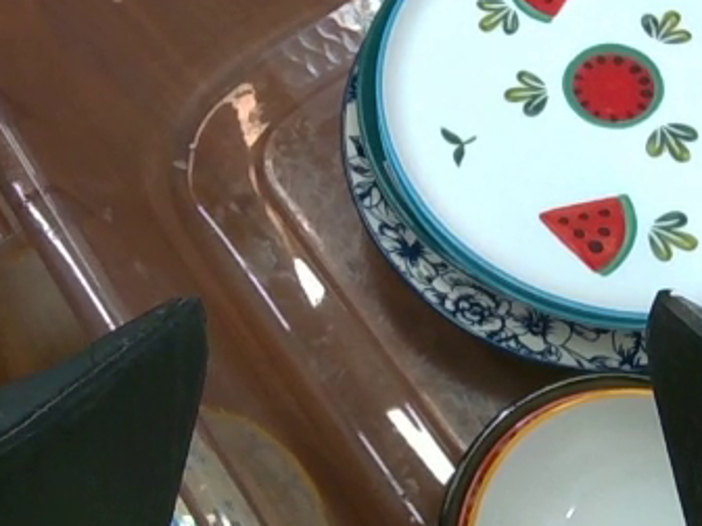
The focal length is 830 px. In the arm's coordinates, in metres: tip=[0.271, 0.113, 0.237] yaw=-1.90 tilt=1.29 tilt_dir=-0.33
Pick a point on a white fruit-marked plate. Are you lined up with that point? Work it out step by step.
White fruit-marked plate: at (632, 92)
Spot straight below the gripper: (427, 462)
Gap right in the image ≈ 0.083 m
Gap up in the image ≈ 0.139 m
Image right, in the arm's axes = (cos(yaw), sin(yaw)) = (cos(-1.90), sin(-1.90)) = (-0.323, -0.946)
Image up, in the arm's axes = (-sin(yaw), cos(yaw)) = (0.946, -0.323)
Move = gap right × image right + gap up × image up = 0.083 × (-0.323, -0.946) + 0.139 × (0.946, -0.323) = (0.105, -0.123) m
Target = tip + move = (0.271, 0.113) + (0.105, -0.123) = (0.376, -0.010) m
Length of the move = √(0.105² + (-0.123)²) = 0.162 m
Lined up (within 0.02 m)? 0.162 ≥ 0.02, so no
